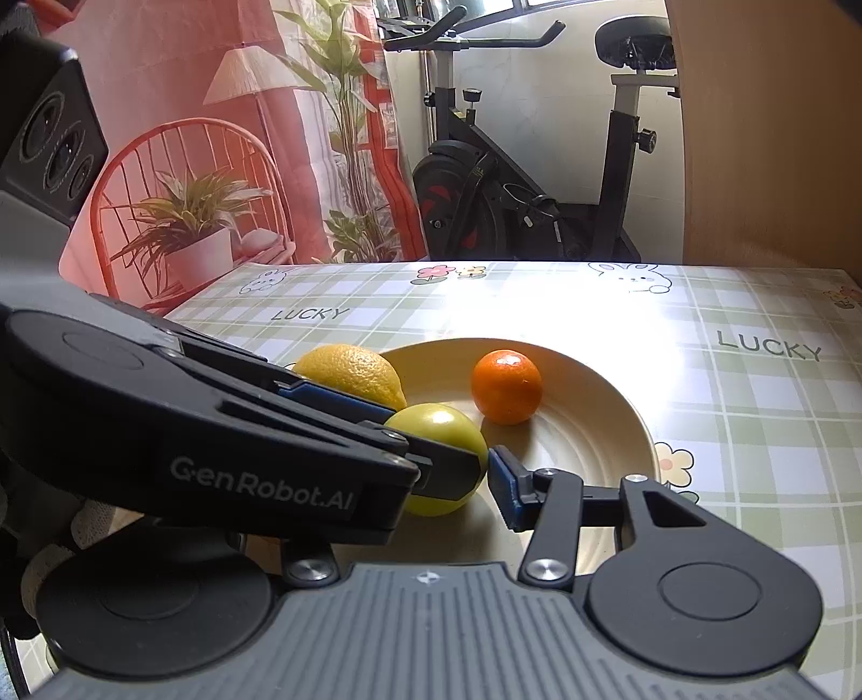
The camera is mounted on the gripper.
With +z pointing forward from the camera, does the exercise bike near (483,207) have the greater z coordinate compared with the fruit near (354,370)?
yes
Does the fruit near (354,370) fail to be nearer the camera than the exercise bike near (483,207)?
no
